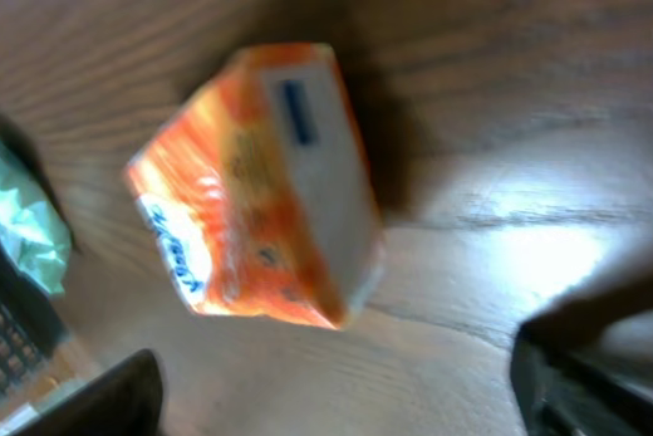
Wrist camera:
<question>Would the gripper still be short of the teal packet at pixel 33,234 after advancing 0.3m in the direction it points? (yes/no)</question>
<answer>no</answer>
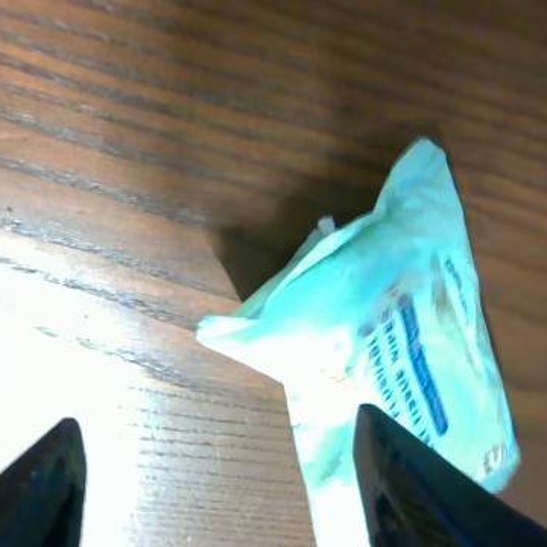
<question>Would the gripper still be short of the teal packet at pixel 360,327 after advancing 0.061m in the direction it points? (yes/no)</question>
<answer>no</answer>
